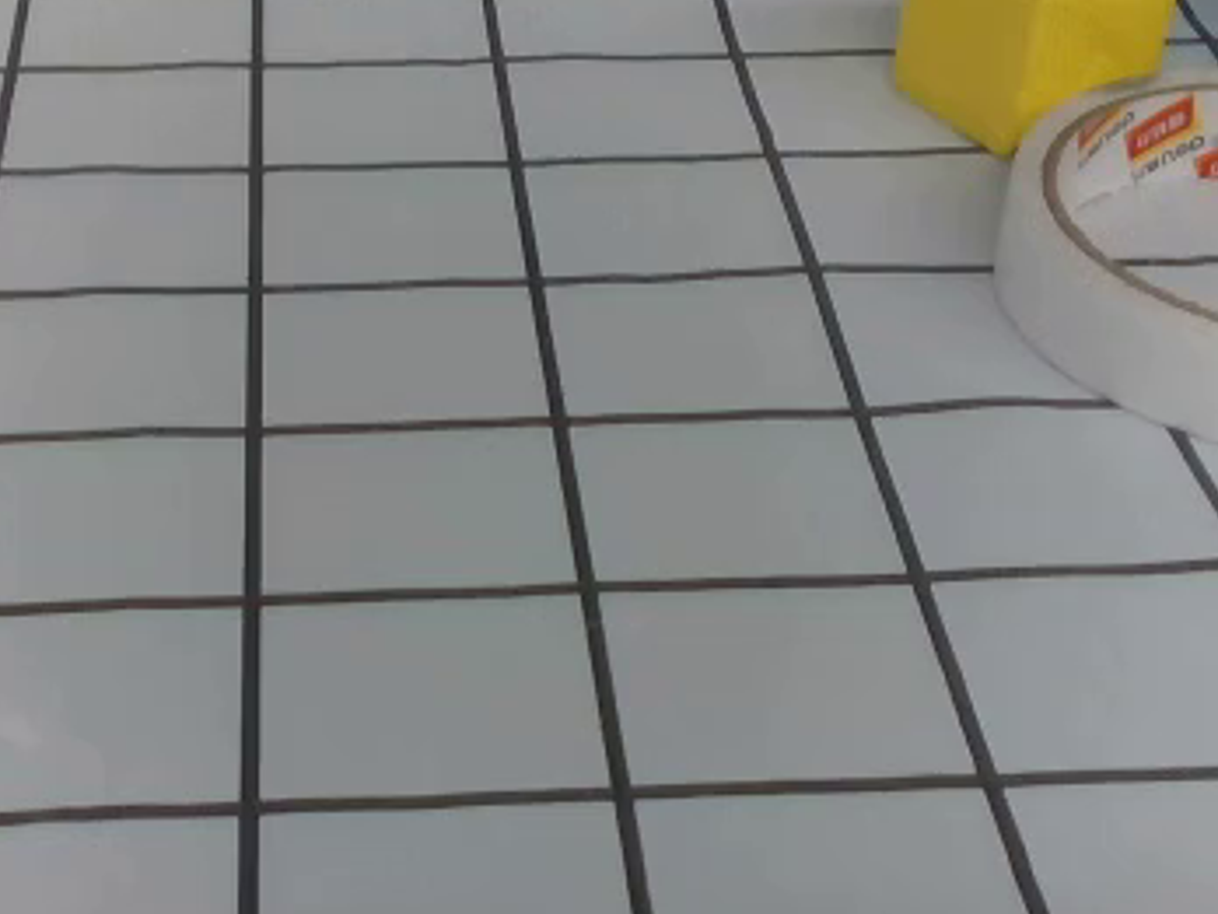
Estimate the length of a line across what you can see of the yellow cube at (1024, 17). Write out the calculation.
Real size ~ 5.0 cm
Edges: (904, 0), (1164, 37)
Apparent size = sqrt((1164 - 904)**2 + (37 - 0)**2) = 263 px
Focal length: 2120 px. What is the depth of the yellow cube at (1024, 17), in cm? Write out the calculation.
Distance = focal length * real size / apparent size = 2120 * 5.0 / 263 = 40.3 cm
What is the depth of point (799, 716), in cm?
30.1
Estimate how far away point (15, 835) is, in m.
0.281
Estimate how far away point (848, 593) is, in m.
0.322
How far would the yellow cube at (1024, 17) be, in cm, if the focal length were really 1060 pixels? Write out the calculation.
Distance = focal length * real size / apparent size = 1060 * 5.0 / 263 = 20.2 cm
